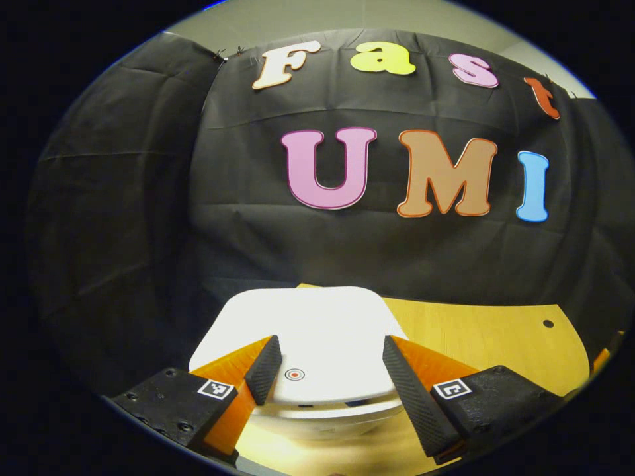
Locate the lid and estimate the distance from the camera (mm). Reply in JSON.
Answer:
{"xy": [309, 324], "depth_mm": 193}

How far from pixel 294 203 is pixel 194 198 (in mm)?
443

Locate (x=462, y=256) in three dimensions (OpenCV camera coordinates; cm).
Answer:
(48.7, 7.0, 58.4)

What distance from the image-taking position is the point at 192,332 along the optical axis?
2.380 ft

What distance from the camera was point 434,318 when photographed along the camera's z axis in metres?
0.497

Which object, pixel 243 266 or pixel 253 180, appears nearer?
pixel 253 180

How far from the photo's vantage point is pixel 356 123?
1.774ft

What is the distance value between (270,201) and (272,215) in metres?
0.058

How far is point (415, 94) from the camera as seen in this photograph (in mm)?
453

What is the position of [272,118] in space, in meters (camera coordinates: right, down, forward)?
(-0.168, -0.474, 0.609)

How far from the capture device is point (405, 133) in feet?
1.621

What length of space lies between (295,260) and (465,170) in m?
0.695

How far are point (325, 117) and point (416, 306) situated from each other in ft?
2.427

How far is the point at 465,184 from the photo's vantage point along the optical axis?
0.503 meters

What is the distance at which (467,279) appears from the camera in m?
0.601

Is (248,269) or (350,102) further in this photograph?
(248,269)

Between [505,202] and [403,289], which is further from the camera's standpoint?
[403,289]

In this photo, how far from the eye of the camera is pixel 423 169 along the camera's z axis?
0.523 metres
